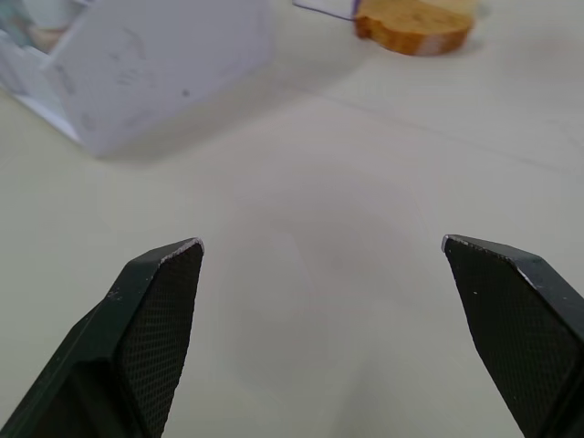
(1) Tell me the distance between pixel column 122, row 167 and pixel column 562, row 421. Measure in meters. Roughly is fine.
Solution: 0.26
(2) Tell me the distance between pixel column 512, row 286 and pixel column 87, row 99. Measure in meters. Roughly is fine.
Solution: 0.25
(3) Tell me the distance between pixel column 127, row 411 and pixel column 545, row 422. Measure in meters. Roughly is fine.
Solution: 0.07
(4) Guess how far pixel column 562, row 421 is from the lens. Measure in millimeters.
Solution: 60
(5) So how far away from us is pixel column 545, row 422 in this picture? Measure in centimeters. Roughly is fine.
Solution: 6
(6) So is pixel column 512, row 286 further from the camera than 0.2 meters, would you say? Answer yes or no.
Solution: no
